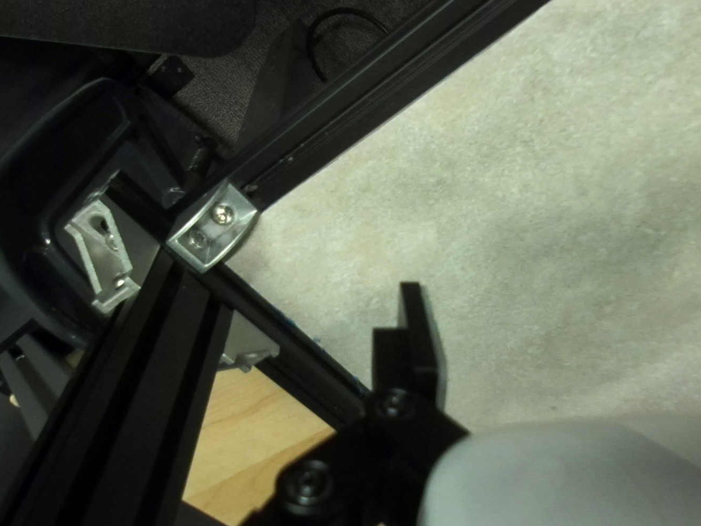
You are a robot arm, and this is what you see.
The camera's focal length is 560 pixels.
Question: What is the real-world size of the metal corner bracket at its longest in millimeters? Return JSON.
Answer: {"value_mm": 35}

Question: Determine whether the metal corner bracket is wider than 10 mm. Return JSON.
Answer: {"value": true}

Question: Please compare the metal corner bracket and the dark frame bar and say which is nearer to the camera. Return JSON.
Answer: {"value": "dark frame bar"}

